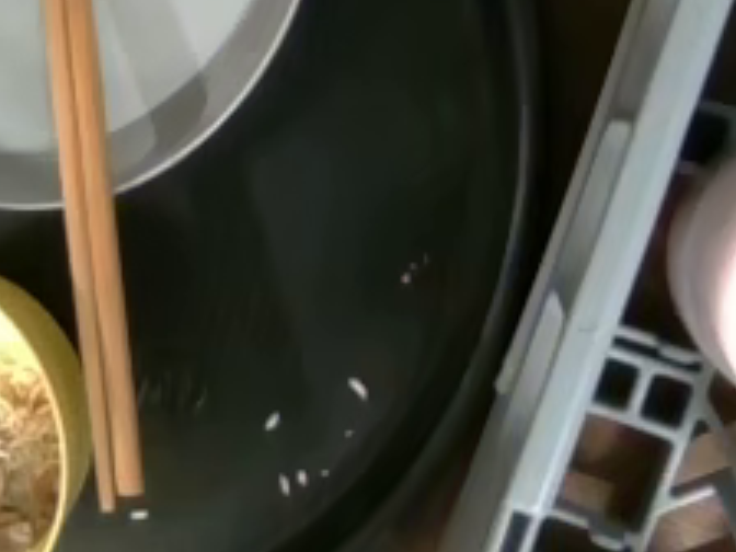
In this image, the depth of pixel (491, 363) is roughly 30.0 centimeters.
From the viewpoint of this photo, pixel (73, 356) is 32.1 centimeters away.
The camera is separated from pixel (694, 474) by 30.7 centimeters.
